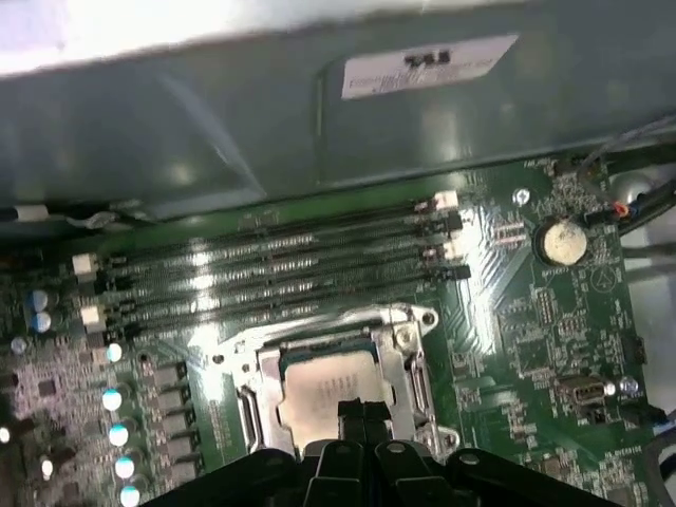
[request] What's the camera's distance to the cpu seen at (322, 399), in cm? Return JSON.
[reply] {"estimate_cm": 17.9}
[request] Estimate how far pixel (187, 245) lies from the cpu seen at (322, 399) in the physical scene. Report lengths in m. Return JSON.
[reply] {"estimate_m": 0.089}
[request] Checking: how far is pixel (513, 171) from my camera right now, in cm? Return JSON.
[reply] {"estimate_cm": 19.2}
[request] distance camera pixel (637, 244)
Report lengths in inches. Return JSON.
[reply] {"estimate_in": 8.3}
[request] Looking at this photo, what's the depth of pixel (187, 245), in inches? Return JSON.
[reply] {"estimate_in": 7.2}
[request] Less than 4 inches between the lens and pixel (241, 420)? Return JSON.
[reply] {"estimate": false}
